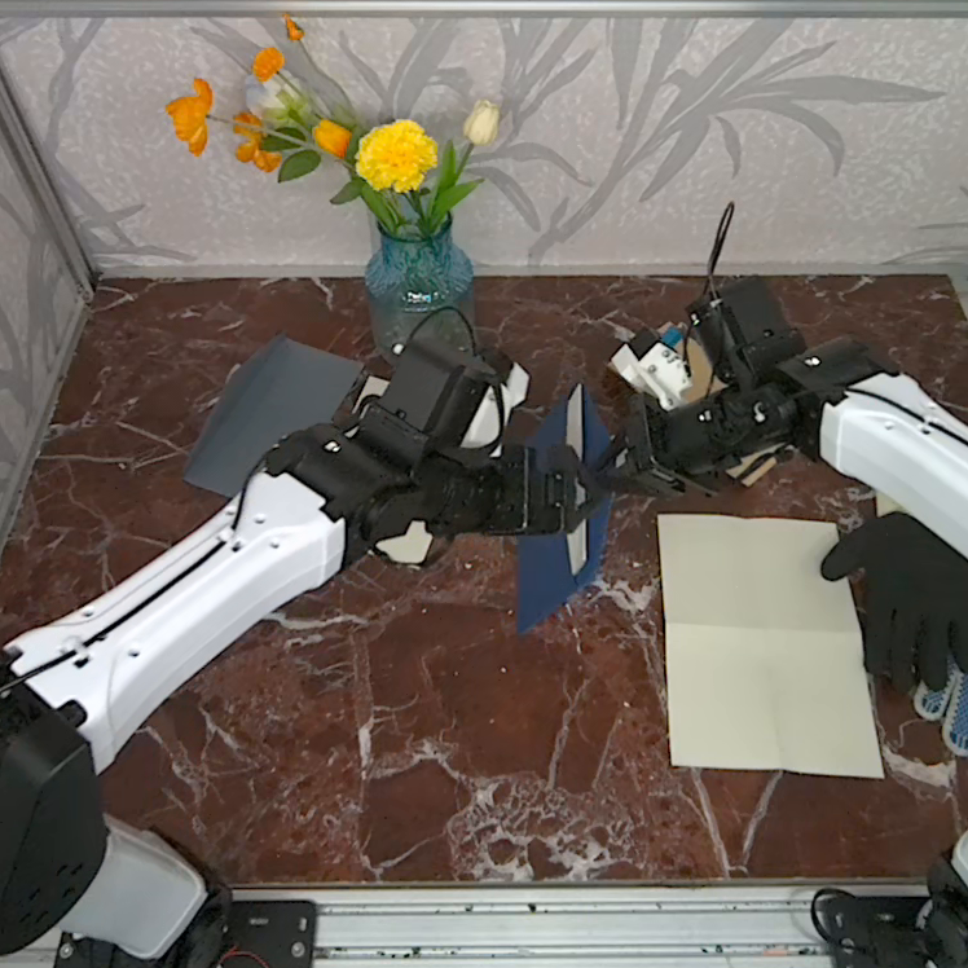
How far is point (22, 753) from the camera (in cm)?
41.0
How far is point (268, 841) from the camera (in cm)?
80.9
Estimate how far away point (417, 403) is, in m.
0.620
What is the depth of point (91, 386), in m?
1.122
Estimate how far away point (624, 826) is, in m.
0.813
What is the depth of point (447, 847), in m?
0.805
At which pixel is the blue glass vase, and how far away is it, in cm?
(419, 291), 104.7 cm
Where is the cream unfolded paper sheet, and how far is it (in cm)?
(773, 693), 88.7 cm
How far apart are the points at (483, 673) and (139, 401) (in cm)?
51.5
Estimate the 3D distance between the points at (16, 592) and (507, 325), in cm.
61.0
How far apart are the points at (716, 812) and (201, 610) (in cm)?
54.4
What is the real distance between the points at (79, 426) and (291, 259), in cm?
34.0
